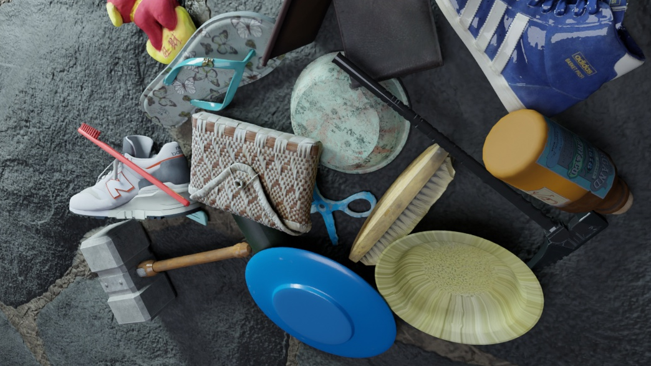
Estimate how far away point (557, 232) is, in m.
0.60
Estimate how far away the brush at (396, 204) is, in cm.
67.9
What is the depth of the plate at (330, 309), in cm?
79.0
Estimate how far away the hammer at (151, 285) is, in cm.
91.1
